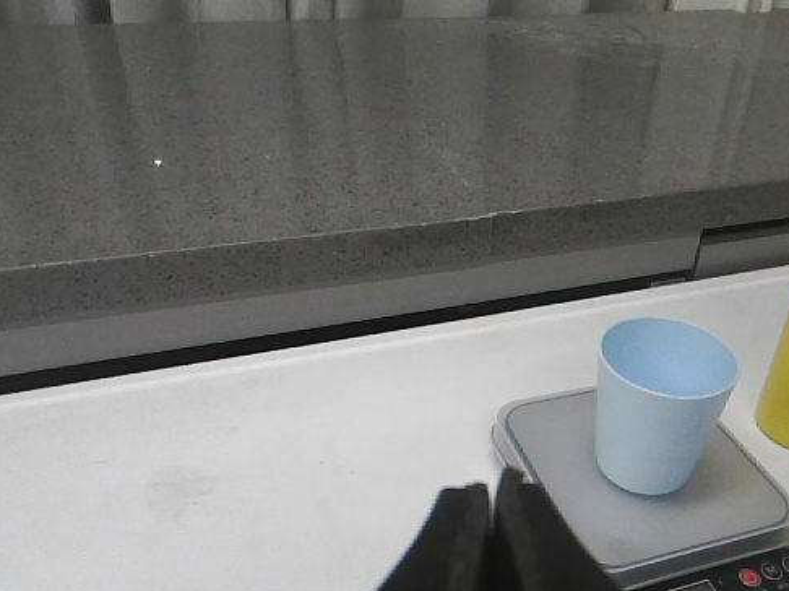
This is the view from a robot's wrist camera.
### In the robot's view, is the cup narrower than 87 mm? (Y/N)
Y

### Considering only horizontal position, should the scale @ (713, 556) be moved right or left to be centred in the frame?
Left

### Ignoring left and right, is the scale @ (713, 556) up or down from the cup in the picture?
Down

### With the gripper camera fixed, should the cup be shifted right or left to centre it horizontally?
Left

